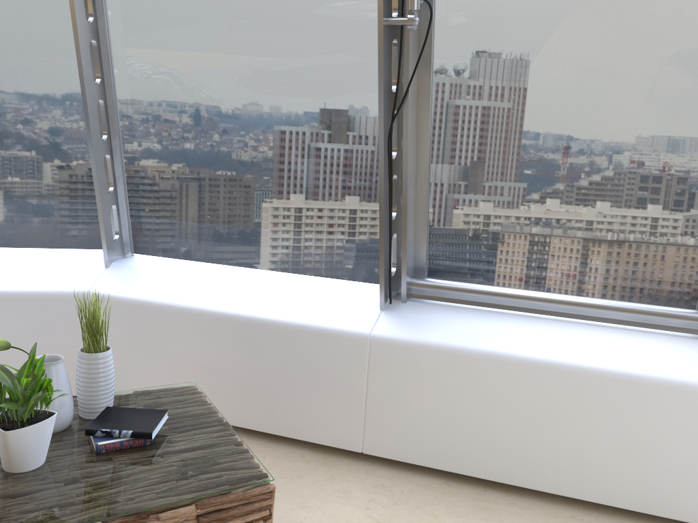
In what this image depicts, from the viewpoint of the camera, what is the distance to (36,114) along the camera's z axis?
3230 millimetres

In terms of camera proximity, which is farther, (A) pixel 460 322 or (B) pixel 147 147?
(B) pixel 147 147

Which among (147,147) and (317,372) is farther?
(147,147)

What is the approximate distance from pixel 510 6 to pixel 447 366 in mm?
1527

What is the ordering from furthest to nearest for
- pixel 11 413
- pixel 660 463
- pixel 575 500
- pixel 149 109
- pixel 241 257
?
1. pixel 241 257
2. pixel 149 109
3. pixel 575 500
4. pixel 660 463
5. pixel 11 413

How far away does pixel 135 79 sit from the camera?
125 inches

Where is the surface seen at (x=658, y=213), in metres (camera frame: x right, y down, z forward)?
(1.34, -0.21, 2.62)

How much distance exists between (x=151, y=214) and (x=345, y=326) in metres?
1.46

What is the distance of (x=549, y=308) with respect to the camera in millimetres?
2791

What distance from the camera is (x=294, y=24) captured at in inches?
109

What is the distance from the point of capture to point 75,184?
3.45 metres

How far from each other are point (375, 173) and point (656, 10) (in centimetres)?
134

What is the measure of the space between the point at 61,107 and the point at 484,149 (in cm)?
224

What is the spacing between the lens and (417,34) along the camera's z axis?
2.55m

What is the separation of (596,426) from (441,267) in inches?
40.5

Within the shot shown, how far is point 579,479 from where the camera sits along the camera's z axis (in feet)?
8.29

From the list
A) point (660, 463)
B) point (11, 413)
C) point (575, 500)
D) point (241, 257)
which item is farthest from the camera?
point (241, 257)

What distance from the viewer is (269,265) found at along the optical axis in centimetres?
339

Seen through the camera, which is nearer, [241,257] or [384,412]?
[384,412]

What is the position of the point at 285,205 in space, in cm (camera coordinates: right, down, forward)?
(-34, -29, 320)

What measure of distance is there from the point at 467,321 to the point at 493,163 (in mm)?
736

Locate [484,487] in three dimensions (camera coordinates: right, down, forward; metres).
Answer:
(0.60, 1.01, 2.69)

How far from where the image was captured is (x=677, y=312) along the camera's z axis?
2.63 meters
